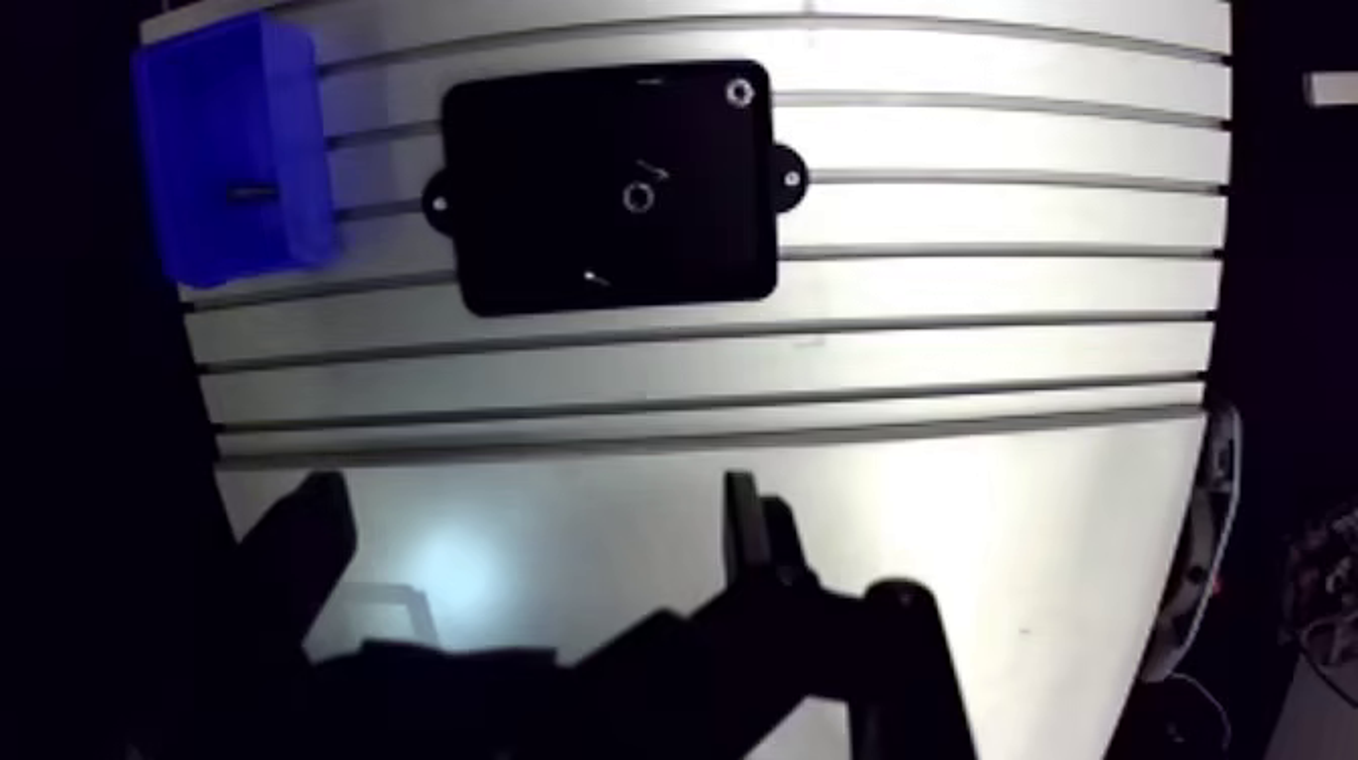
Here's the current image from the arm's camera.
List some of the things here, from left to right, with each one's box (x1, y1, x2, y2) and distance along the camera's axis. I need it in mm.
1. blue plastic bin: [133, 14, 337, 287], 453 mm
2. small metal screw: [622, 182, 655, 214], 467 mm
3. small metal screw: [725, 79, 756, 109], 446 mm

